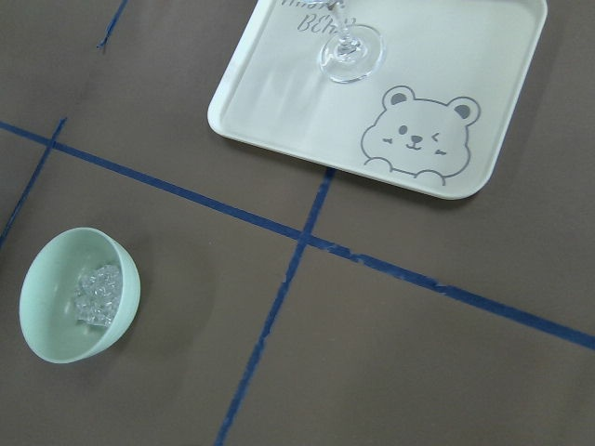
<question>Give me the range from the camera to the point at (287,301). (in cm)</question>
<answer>Close to 40.9 centimeters.</answer>
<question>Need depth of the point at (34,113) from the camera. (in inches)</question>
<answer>Estimated at 24.3 inches.</answer>
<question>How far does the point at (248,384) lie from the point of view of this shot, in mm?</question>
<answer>The point at (248,384) sits about 400 millimeters away.</answer>
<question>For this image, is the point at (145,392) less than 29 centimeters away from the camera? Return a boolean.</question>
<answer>false</answer>
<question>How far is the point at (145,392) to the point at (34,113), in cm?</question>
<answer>That's roughly 43.9 centimeters.</answer>
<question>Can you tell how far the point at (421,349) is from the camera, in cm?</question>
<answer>It's roughly 35.7 centimeters from the lens.</answer>
